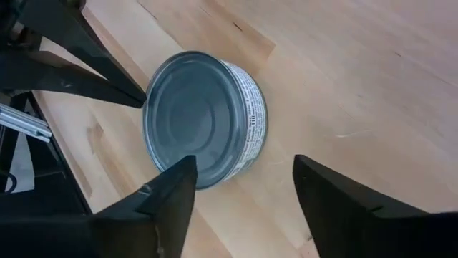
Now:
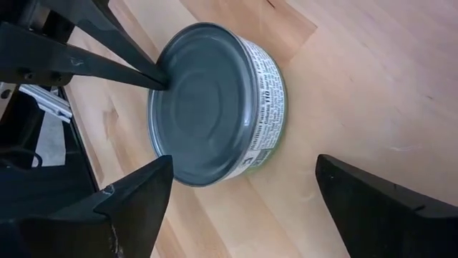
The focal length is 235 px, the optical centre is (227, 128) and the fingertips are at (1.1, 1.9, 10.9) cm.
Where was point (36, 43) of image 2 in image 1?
[30, 68]
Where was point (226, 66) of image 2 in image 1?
[215, 85]
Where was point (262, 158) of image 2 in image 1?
[250, 162]
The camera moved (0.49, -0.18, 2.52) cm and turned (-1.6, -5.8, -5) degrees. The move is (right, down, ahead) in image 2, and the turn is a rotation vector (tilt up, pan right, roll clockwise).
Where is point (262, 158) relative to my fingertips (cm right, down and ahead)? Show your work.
Same point in image 1: (250, 162)
Lens distortion: small
With the camera's turn undone = (250, 162) rotated by (1.6, 5.8, 5) degrees = (271, 159)
Shift in x = 271 - 262 = 9 px, too small to triangulate
Depth ≈ 12.8 cm
Right of the camera = (x - centre x) × depth / focal length = (262 - 227) × 12.8 / 235 = 1.9 cm
Down from the camera = (y - centre y) × depth / focal length = (158 - 128) × 12.8 / 235 = 1.6 cm
Offset = (right, down, depth) - fingertips = (1.9, 1.6, 12.8) - (1.1, 1.9, 10.9) = (0.8, -0.3, 1.9) cm
Between the fingers? no
